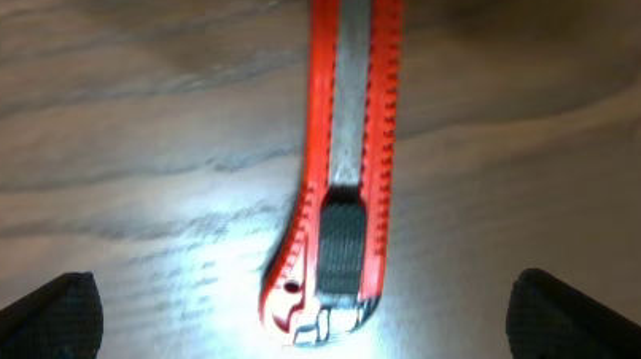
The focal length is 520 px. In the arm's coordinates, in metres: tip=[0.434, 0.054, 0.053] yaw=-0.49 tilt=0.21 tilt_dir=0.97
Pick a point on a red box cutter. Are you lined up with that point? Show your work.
Red box cutter: pixel (326, 269)
Spot straight below the gripper: (298, 198)
Offset right in the image: about 0.008 m
Offset up in the image: about -0.022 m
Image right, in the arm's axes = (cos(yaw), sin(yaw)) = (cos(-0.49), sin(-0.49)) = (0.882, -0.471)
Image up, in the arm's axes = (-sin(yaw), cos(yaw)) = (0.471, 0.882)
Move = offset right * image right + offset up * image up = 0.008 * (0.882, -0.471) + (-0.022) * (0.471, 0.882) = (-0.003, -0.023) m
New position = tip + move = (0.434, 0.054) + (-0.003, -0.023) = (0.431, 0.031) m
Distance to move = sqrt((-0.003)^2 + (-0.023)^2) = 0.023 m
Lined up (within 0.02 m)? 0.023 >= 0.02, so no
